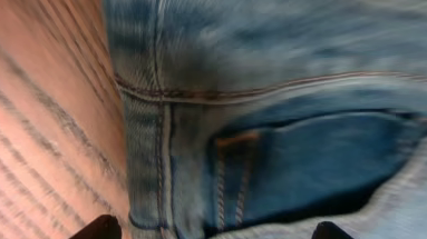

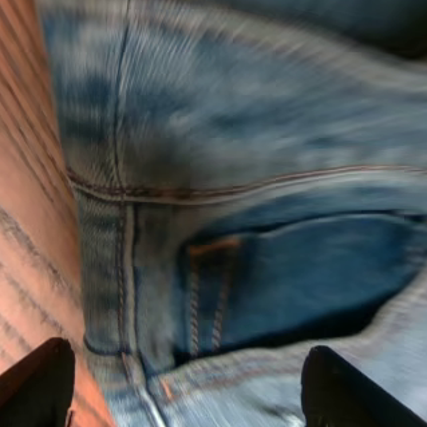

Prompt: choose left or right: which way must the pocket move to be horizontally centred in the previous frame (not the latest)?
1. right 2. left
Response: 2.

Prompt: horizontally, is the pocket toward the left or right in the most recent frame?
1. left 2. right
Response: 2.

